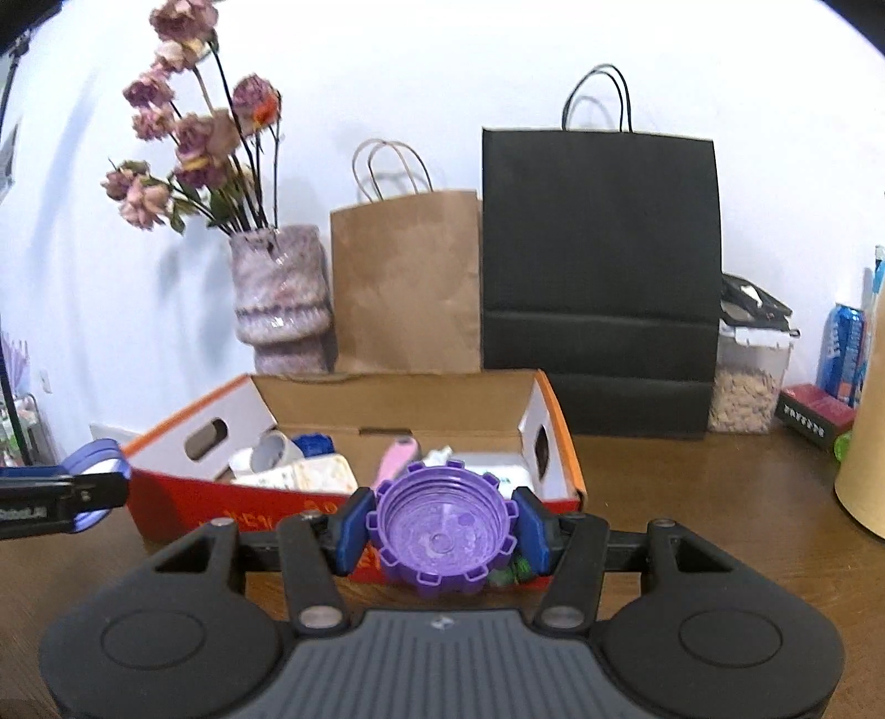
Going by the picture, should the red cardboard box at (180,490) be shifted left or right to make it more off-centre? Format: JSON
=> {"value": "left"}
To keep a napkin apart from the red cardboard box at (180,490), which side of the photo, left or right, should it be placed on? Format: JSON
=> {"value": "right"}
